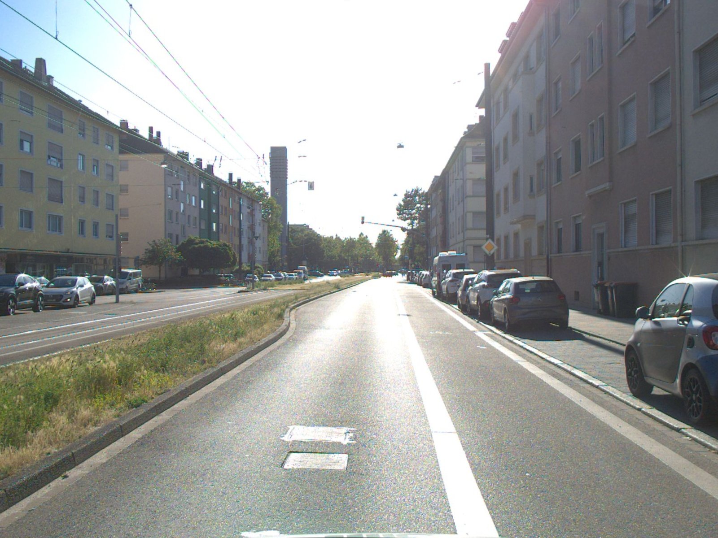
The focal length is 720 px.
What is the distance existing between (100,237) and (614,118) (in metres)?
54.4

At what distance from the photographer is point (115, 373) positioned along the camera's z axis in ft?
27.6

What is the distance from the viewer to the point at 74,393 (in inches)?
297

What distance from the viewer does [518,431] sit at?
729 cm

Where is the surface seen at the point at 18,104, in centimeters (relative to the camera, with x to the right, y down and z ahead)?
(-2518, -1164, 5306)

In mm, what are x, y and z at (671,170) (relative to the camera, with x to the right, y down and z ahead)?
(8537, -2573, 19983)

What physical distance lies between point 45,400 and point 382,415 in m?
3.43

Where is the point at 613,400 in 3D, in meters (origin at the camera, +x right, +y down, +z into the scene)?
(3.28, 1.62, 9.40)

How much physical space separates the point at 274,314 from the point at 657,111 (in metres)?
12.5

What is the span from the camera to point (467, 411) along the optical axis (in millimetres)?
8355

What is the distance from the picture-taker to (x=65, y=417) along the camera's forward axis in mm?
6523

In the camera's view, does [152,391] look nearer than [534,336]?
Yes

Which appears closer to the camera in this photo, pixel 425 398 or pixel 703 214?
pixel 425 398

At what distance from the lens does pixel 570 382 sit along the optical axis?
10905 millimetres

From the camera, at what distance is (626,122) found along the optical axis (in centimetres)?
2419

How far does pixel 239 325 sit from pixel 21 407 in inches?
366

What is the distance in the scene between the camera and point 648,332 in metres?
9.25

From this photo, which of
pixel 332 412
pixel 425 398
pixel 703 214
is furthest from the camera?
pixel 703 214

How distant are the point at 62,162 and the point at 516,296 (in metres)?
50.6

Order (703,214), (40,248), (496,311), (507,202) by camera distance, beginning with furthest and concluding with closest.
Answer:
(40,248), (507,202), (496,311), (703,214)

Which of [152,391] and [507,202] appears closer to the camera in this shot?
[152,391]

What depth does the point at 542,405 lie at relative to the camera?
8.91 m

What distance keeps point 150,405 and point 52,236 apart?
55617 millimetres
